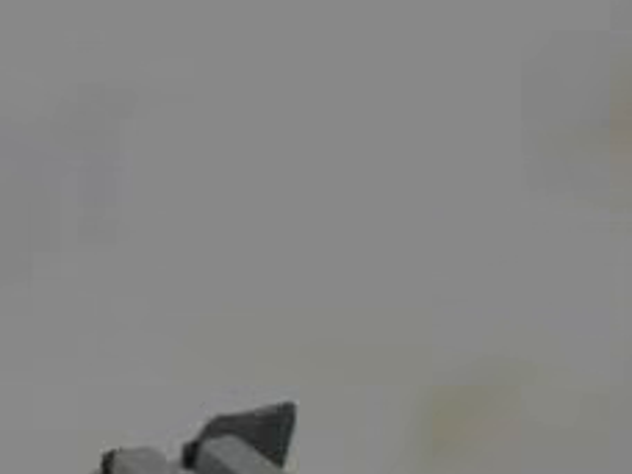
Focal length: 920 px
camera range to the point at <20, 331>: 58.8 centimeters.
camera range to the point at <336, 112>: 54.7 centimeters.
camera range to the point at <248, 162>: 55.7 centimeters.
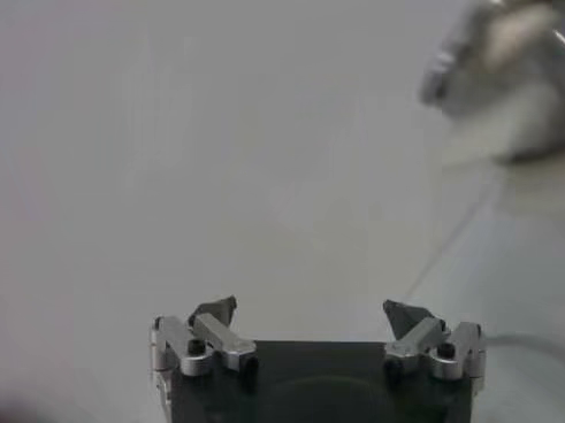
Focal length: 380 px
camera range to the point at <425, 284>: 56.4 centimeters.
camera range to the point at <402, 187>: 56.7 centimeters.
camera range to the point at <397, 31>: 53.8 centimeters.
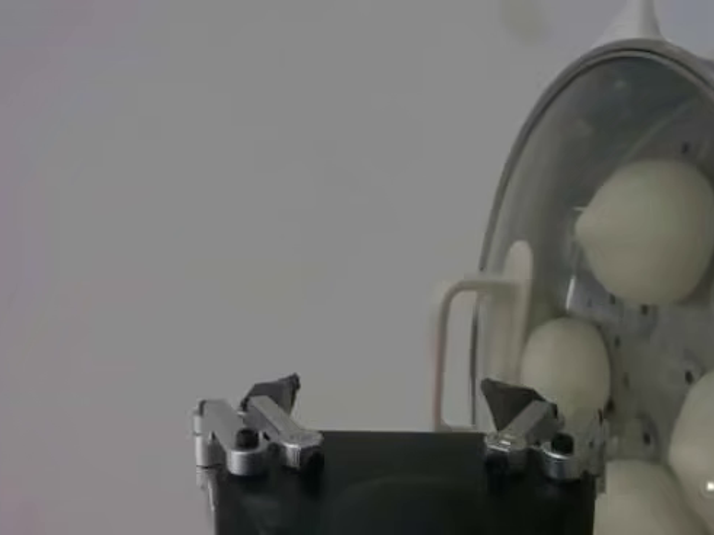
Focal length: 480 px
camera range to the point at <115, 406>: 51.3 centimeters.
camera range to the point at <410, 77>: 51.4 centimeters.
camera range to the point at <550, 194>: 31.0 centimeters.
